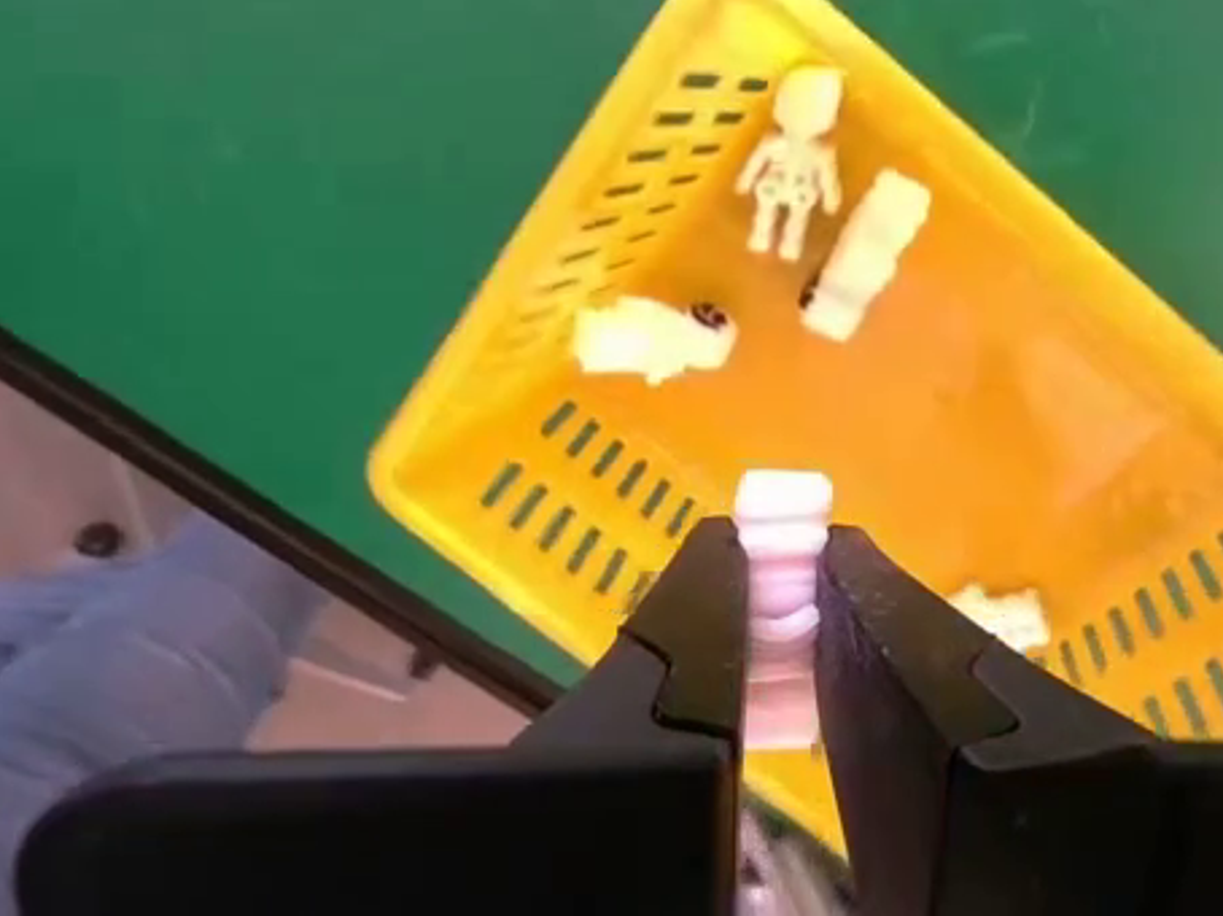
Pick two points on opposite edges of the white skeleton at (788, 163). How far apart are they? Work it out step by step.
Real size ≈ 3.3 cm
Edge pixels: (786, 260), (790, 74)
Size in pixels = sqrt((790 - 786)^2 + (260 - 74)^2) = 186 px
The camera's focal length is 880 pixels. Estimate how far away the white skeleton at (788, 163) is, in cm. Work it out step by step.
Depth = focal length * real size / size in pixels = 880 * 3.3 / 186 = 15.6 cm
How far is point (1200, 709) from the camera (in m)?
0.161
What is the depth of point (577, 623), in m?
0.164
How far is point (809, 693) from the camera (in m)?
0.099
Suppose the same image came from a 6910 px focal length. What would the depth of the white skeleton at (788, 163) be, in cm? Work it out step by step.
Depth = focal length * real size / size in pixels = 6910 * 3.3 / 186 = 122.6 cm
